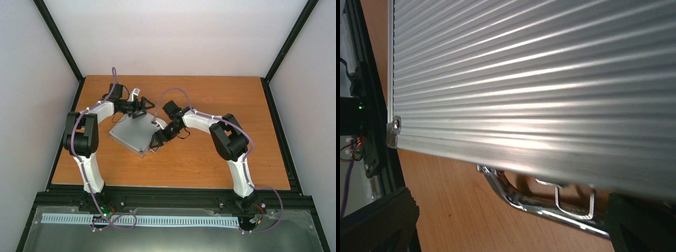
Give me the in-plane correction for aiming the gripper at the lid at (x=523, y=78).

right by 0.004 m, up by 0.056 m

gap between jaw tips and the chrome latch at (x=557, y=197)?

~0.039 m

